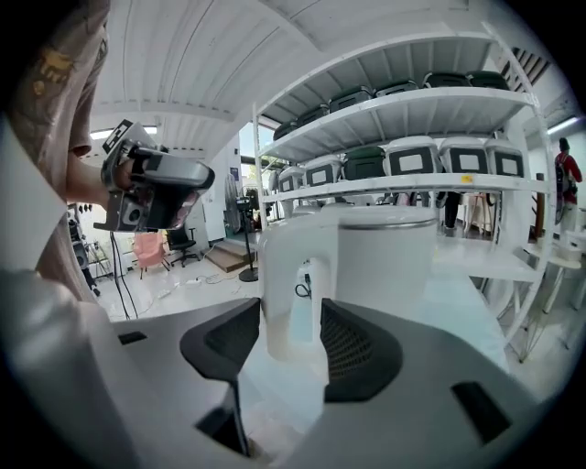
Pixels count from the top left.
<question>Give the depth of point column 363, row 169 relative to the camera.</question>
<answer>78.8 cm</answer>
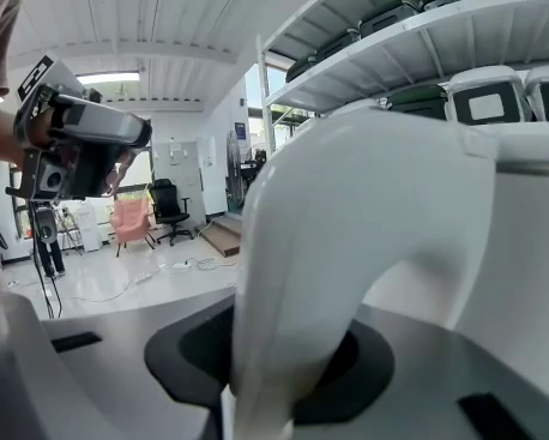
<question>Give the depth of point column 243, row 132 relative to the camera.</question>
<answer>440.2 cm</answer>
